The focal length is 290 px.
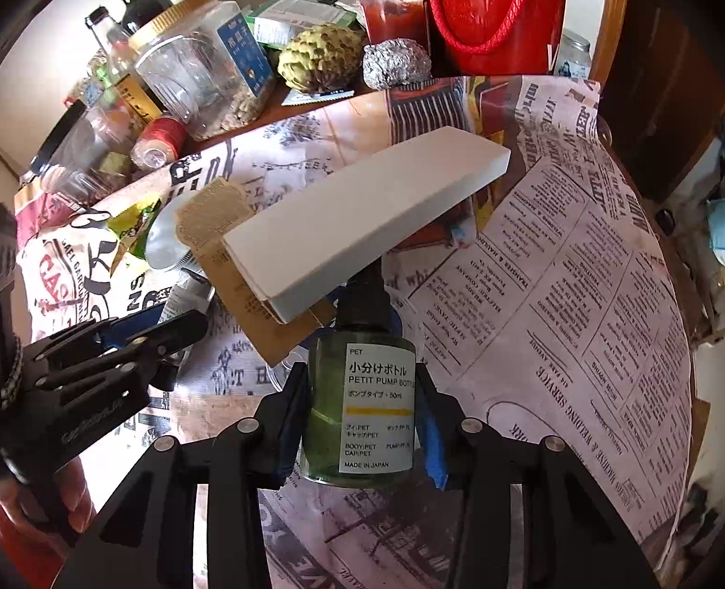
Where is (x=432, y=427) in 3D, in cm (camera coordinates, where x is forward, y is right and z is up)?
(8.0, 2.2, -4.1)

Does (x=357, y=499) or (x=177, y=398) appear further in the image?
(x=177, y=398)

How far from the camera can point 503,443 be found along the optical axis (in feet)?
0.217

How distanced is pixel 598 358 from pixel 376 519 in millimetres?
144

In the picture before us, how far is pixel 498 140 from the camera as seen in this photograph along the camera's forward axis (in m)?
0.167

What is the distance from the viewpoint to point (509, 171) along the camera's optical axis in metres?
0.157

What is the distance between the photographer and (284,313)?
0.336ft

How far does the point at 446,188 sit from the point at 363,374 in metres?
0.093

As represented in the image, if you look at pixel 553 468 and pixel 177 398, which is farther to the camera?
pixel 177 398

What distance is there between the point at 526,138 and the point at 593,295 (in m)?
0.123

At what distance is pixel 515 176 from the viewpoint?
155 millimetres

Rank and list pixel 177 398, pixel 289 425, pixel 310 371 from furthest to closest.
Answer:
pixel 177 398, pixel 310 371, pixel 289 425

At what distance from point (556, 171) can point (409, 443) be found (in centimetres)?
19.2

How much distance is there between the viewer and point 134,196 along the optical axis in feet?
0.676

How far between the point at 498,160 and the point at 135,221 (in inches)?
12.09

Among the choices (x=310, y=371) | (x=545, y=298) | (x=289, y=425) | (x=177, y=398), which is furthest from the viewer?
(x=177, y=398)

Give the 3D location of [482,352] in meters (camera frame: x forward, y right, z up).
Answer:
(0.129, 0.058, -0.028)

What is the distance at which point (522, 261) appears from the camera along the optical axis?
0.454 ft

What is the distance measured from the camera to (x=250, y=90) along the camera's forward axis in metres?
0.204

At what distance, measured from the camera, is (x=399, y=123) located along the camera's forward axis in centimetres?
18.6

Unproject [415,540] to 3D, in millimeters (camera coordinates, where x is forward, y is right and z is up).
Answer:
(103, 28, -124)

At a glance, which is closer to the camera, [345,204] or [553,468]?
[553,468]

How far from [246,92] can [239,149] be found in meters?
0.065
